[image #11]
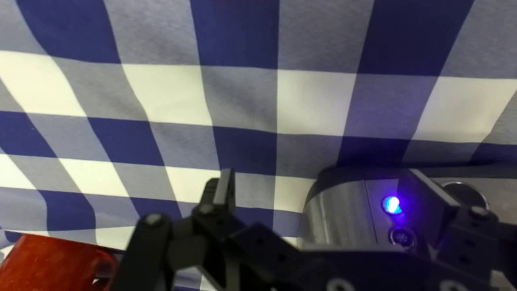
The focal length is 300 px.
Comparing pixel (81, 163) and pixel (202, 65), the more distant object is pixel (81, 163).
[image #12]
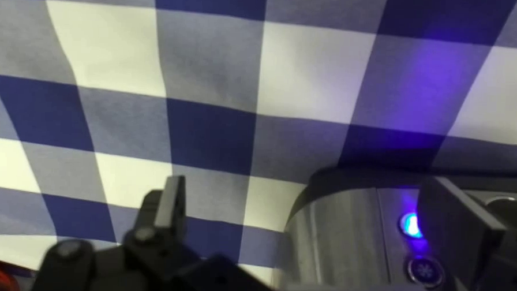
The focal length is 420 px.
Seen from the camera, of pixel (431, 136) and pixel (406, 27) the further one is pixel (431, 136).
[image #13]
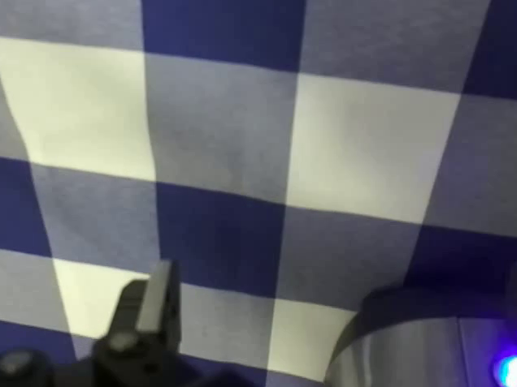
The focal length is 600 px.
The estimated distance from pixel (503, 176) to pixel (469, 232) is 0.9 inches.
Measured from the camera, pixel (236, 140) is 7.3 inches away.
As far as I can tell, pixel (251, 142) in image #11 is 8.1 inches from the camera.
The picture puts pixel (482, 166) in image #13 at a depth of 7.1 inches.
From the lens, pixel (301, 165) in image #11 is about 8.6 inches away.
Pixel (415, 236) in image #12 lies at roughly 7.1 inches from the camera.
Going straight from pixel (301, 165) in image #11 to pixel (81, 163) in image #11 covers 7.0 inches.
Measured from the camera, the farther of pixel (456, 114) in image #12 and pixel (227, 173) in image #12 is pixel (227, 173) in image #12.
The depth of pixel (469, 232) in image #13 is 7.7 inches.
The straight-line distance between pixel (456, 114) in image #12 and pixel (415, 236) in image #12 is 2.3 inches.
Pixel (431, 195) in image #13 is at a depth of 7.4 inches.
